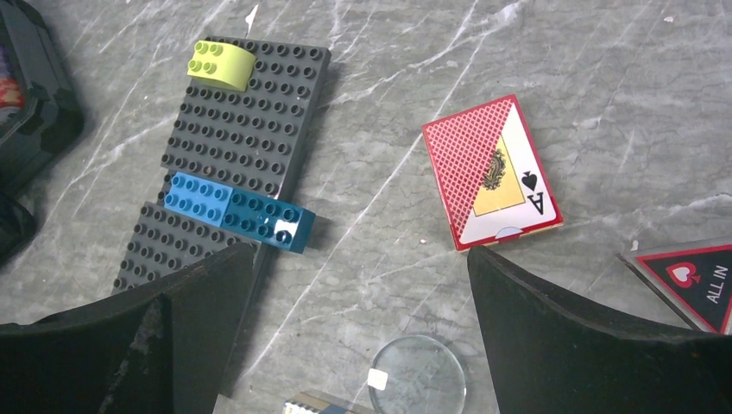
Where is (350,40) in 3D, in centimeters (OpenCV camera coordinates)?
(-1.9, -13.9, 31.6)

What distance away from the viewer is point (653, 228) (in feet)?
0.74

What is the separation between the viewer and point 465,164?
0.24 metres

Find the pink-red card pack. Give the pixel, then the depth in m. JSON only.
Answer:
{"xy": [491, 172], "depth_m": 0.239}

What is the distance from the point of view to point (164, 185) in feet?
1.10

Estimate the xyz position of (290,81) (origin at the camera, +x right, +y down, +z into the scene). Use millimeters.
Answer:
(-66, -100, 301)

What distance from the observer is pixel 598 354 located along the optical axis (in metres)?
0.06

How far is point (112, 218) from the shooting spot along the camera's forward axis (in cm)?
35.9

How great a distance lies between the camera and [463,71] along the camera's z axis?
0.28 meters

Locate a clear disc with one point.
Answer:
[418, 375]

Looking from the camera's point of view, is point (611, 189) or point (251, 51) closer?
point (611, 189)

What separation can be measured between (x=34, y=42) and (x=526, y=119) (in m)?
0.51

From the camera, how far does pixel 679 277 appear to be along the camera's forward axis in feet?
0.69

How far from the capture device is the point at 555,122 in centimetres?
25.4

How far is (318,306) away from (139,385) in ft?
0.67

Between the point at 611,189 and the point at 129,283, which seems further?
the point at 129,283

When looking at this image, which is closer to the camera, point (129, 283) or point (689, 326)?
point (689, 326)

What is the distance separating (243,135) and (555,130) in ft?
0.77

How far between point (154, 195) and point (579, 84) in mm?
366
